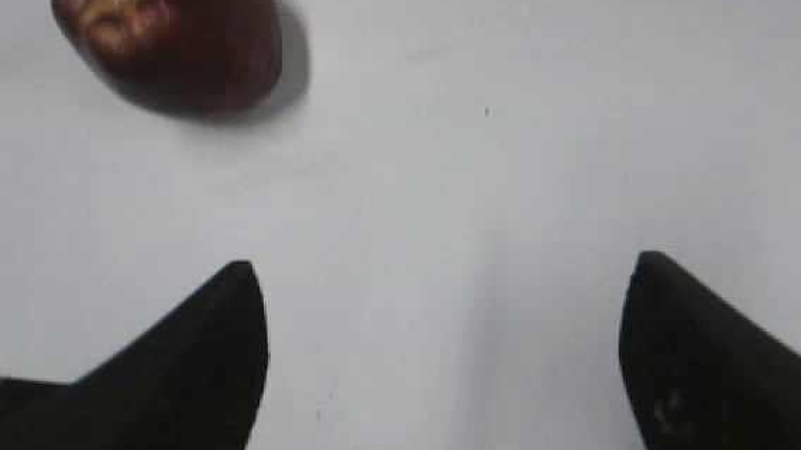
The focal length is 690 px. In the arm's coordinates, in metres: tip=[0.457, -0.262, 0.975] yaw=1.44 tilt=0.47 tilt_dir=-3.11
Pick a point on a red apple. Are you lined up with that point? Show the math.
Red apple: pixel (171, 19)
Where the gripper would land: (475, 241)
Gap right in the picture ≈ -0.104 m
Gap up in the picture ≈ 0.083 m
Picture right, in the arm's axes = (cos(yaw), sin(yaw)) = (cos(1.44), sin(1.44)) = (0.130, 0.991)
Picture up, in the arm's axes = (-sin(yaw), cos(yaw)) = (-0.991, 0.130)
Move = gap right · picture right + gap up · picture up = -0.104 · (0.130, 0.991) + 0.083 · (-0.991, 0.130) = (-0.096, -0.092) m
Target = tip + move = (0.457, -0.262) + (-0.096, -0.092) = (0.361, -0.354) m
Distance to move = √((-0.096)² + (-0.092)²) = 0.133 m
Lined up (within 0.02 m)? 0.133 ≥ 0.02, so no
